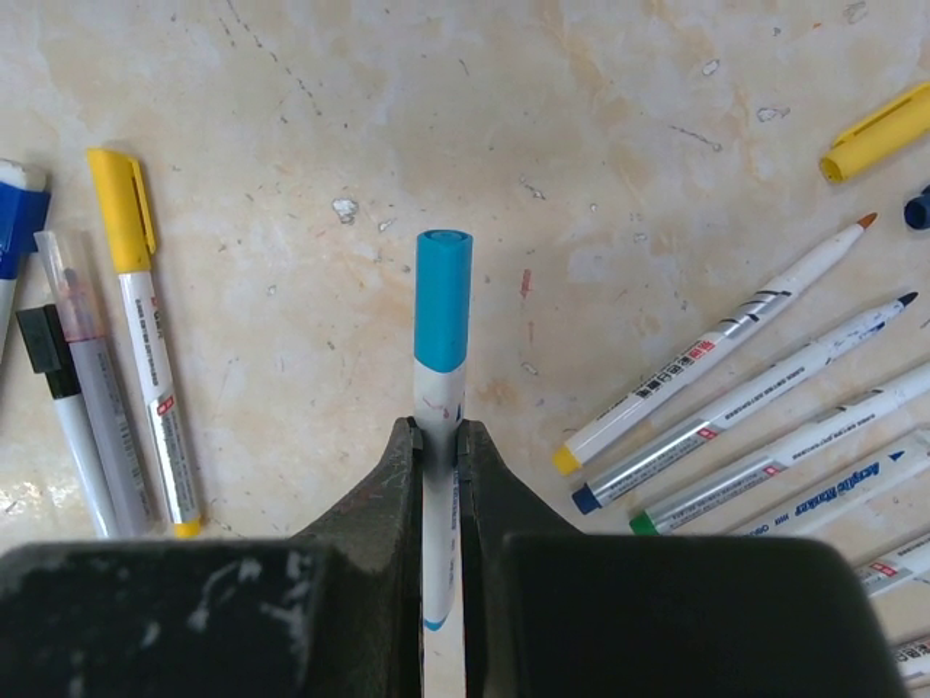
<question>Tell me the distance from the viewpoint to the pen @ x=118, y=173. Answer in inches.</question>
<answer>It's 7.4 inches away.</answer>
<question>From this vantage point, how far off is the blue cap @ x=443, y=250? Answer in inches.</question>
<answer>Its depth is about 4.7 inches.</answer>
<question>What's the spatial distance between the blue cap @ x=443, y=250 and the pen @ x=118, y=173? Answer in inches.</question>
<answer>About 5.4 inches.</answer>
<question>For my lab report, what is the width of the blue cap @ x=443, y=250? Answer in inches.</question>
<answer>Roughly 0.5 inches.</answer>
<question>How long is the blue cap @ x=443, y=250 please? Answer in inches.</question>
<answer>Best guess, 1.2 inches.</answer>
